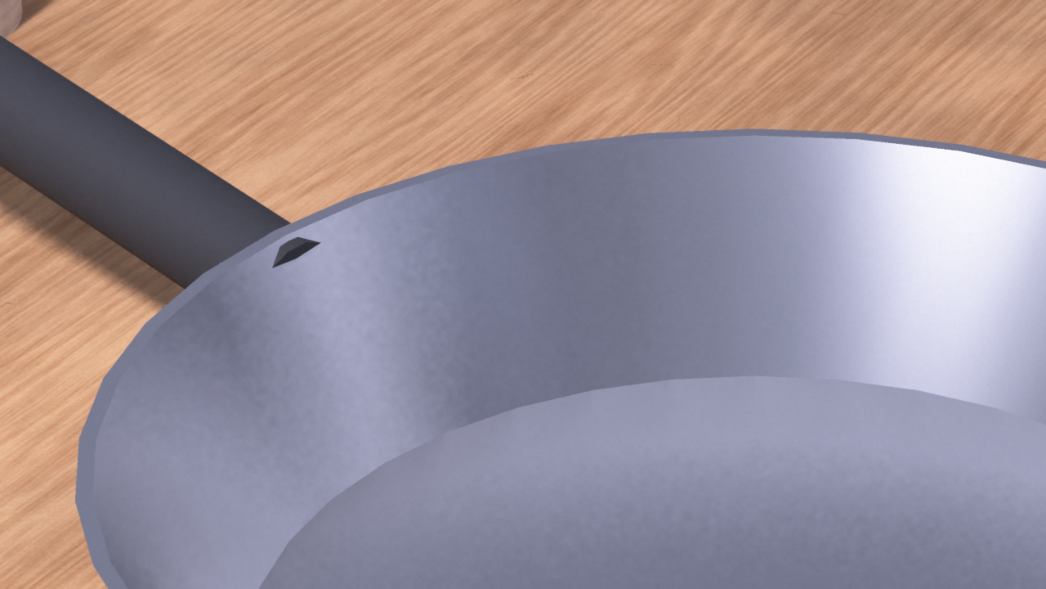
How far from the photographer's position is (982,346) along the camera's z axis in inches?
32.20

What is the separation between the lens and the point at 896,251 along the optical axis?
0.825 m

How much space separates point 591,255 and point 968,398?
79 millimetres

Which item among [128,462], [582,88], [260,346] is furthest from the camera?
[582,88]

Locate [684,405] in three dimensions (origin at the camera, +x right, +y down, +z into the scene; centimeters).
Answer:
(3.2, 2.2, 81.9)

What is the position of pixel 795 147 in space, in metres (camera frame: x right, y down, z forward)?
(0.054, -0.029, 0.829)

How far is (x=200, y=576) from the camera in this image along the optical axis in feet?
2.442

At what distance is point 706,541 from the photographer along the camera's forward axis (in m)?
0.775

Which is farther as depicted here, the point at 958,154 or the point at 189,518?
the point at 958,154

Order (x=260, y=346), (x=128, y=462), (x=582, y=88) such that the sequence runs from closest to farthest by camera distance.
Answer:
(x=128, y=462) → (x=260, y=346) → (x=582, y=88)

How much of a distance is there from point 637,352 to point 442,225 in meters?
0.047

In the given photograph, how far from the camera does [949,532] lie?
77.6 cm

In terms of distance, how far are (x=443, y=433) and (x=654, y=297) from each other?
5.2cm

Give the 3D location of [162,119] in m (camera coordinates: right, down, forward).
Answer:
(-0.081, -0.039, 0.942)

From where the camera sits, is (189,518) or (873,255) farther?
(873,255)

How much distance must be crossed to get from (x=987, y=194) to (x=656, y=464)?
0.281ft

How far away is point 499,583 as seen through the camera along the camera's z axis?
0.764 meters

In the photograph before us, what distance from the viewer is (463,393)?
814mm

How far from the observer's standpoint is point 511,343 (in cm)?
82.0

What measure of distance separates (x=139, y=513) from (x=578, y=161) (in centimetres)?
13.8

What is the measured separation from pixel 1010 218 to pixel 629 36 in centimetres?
17.9

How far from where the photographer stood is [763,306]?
82.9cm
